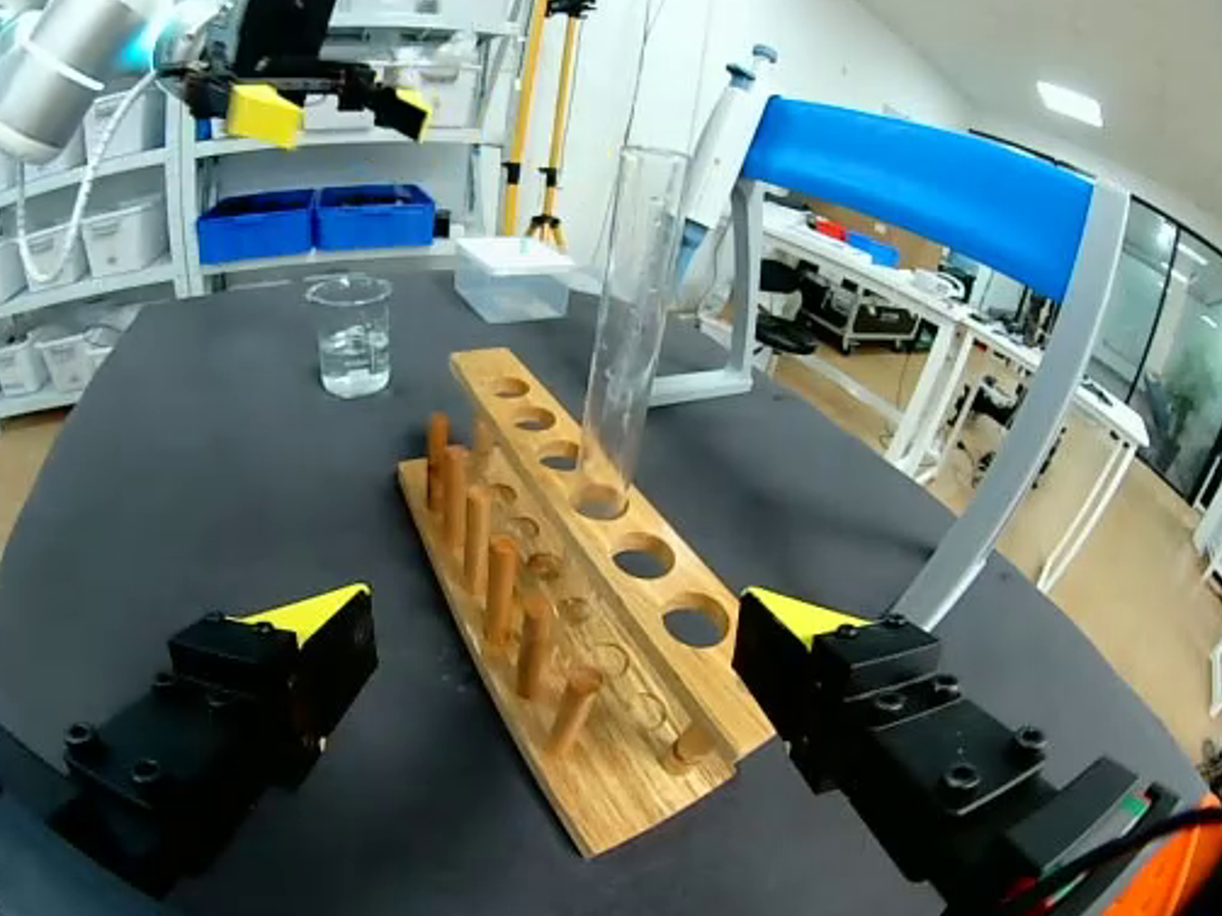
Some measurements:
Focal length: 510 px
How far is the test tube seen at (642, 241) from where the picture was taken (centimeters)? 14.1
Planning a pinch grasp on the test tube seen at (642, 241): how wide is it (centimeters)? 2.1
